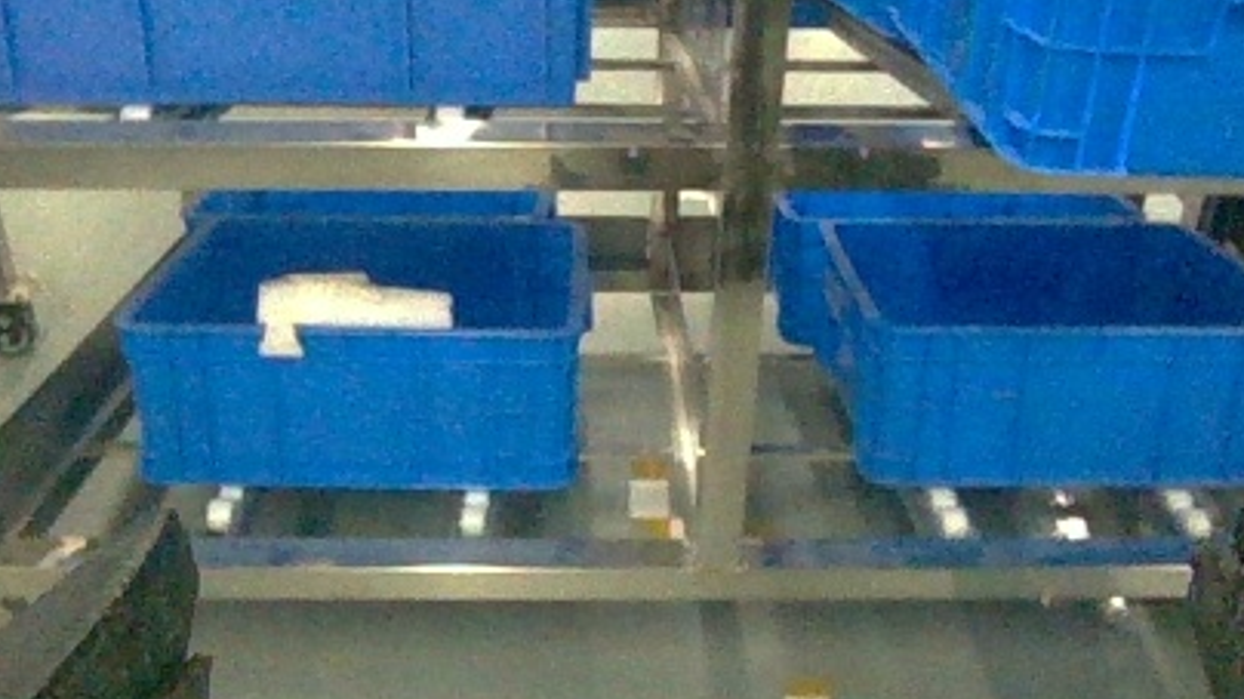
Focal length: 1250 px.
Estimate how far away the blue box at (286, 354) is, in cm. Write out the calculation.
Real size: about 40.6 cm
Endpoints: (127, 354), (577, 354)
Size in the image = 577 - 127 = 450 px
Depth = focal length * real size / size in the image = 1250 * 40.6 / 450 = 112.8 cm
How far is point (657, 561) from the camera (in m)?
1.101
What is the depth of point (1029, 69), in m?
0.789
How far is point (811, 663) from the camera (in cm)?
134.6
